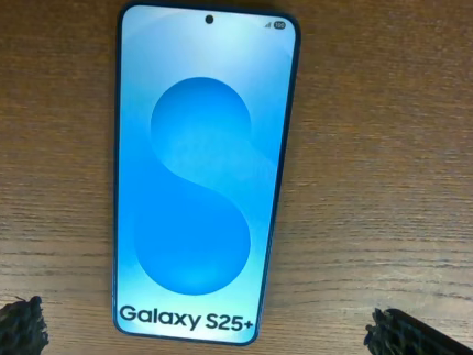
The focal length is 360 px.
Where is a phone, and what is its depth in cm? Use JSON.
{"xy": [207, 59], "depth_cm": 15.0}
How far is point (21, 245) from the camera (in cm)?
18.2
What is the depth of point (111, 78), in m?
0.161
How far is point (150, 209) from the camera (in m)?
0.169
